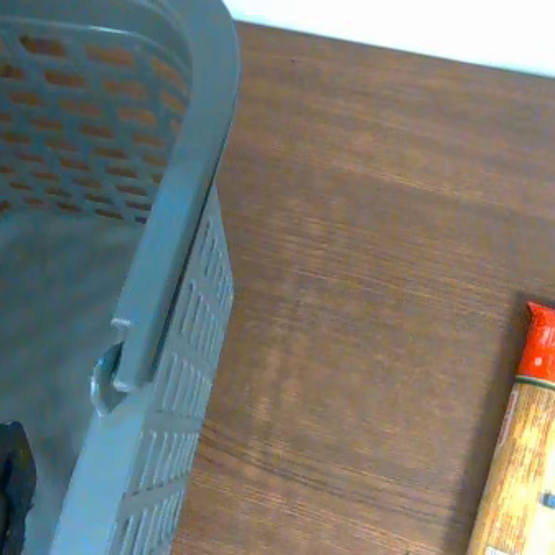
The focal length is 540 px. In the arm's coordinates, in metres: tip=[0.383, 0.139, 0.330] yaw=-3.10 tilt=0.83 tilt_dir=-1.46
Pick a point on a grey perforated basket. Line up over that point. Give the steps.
Grey perforated basket: at (4, 94)
Going straight down, the gripper lands at: (330, 465)
Error right in the image ≈ -0.189 m
Error up in the image ≈ 0.203 m
Image right, in the arm's axes = (cos(yaw), sin(yaw)) = (cos(-3.10), sin(-3.10)) = (-0.999, -0.042)
Image up, in the arm's axes = (-sin(yaw), cos(yaw)) = (0.042, -0.999)
Move = error right × image right + error up × image up = -0.189 × (-0.999, -0.042) + 0.203 × (0.042, -0.999) = (0.197, -0.195) m
New position = tip + move = (0.383, 0.139) + (0.197, -0.195) = (0.580, -0.056) m
Length of the move = √(0.197² + (-0.195)²) = 0.277 m
Lined up already (within 0.02 m)? 0.277 ≥ 0.02, so no
